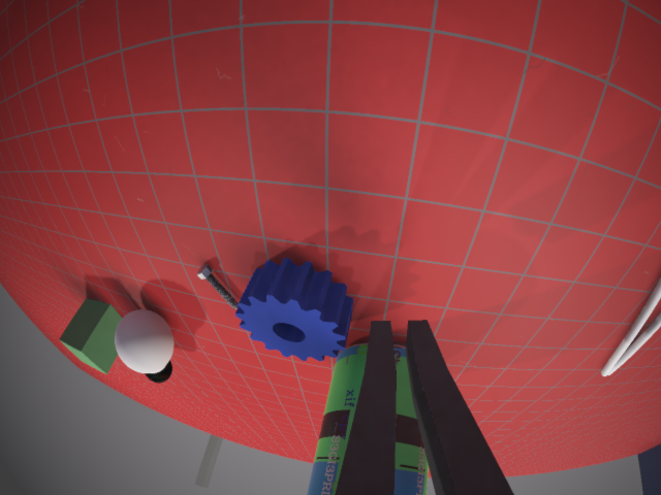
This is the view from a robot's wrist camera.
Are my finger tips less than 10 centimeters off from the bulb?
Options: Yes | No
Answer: No
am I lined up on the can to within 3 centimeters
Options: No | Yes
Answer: No
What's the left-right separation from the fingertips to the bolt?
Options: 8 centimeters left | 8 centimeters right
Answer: 8 centimeters left
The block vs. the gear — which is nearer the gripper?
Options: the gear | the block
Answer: the gear
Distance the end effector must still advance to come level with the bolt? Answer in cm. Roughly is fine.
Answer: 4 centimeters
